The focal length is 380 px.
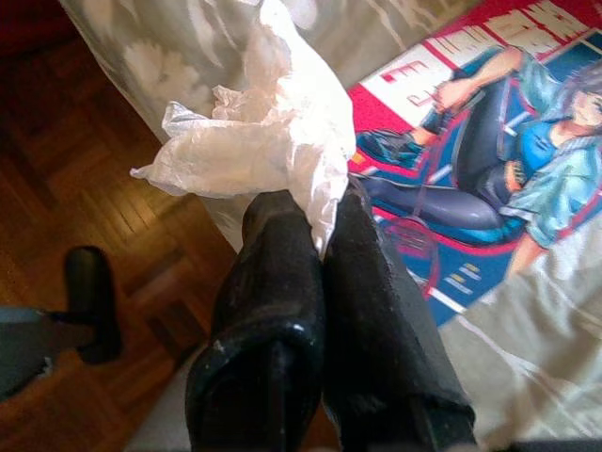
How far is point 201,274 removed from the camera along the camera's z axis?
0.64 metres

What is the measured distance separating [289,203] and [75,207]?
0.70 metres

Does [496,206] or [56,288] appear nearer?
[496,206]

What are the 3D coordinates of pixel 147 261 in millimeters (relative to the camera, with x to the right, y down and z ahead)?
(-259, 64, 646)

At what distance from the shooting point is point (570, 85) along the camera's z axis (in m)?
0.22

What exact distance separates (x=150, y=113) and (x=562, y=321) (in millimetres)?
306

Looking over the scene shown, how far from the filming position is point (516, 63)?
0.21 metres

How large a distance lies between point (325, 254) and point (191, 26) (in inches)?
8.54

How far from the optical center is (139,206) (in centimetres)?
64.9

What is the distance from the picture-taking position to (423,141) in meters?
0.21

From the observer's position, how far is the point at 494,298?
21.6 centimetres

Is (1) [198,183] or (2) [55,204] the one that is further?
(2) [55,204]

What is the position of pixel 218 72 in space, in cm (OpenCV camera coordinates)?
(-4.9, -9.3, 23.1)

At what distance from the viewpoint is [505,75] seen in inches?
8.45

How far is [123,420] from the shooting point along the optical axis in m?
0.65

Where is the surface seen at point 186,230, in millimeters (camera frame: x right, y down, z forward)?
(-191, 11, 646)

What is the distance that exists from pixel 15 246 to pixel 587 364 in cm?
79.0

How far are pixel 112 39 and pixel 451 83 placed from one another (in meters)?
0.22

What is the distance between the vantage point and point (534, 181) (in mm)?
217

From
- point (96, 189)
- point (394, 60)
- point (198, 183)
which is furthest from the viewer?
point (96, 189)

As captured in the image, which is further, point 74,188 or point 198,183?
point 74,188

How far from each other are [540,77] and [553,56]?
0.046 feet

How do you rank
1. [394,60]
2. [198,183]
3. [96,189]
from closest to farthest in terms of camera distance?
1. [198,183]
2. [394,60]
3. [96,189]
